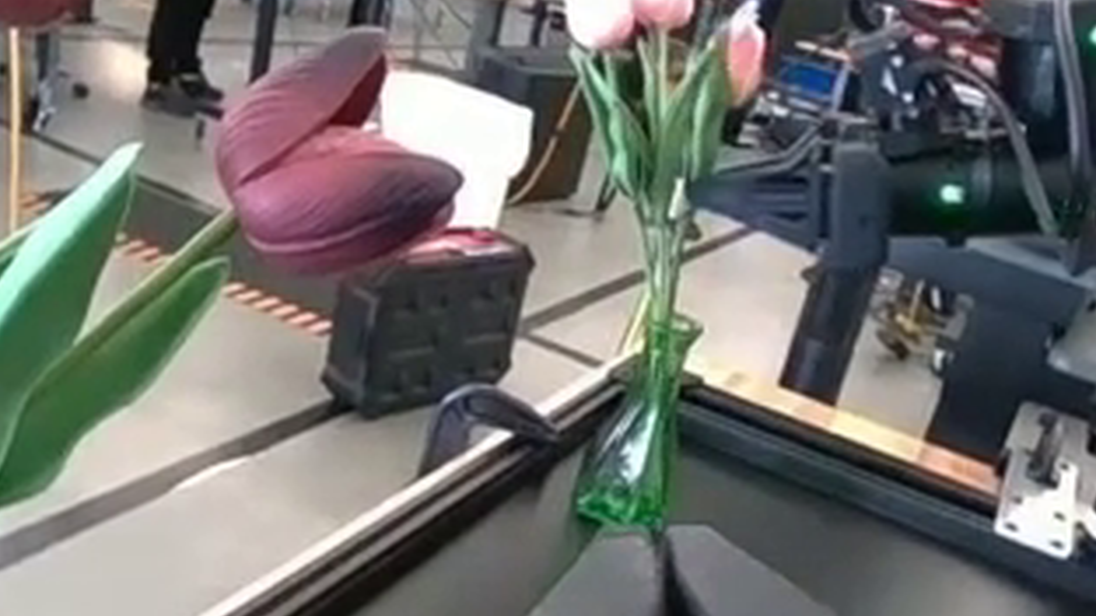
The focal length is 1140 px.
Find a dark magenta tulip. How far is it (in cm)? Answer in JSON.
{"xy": [344, 201], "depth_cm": 22.0}
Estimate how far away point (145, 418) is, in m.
2.394
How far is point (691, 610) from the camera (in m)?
0.086
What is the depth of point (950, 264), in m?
1.086
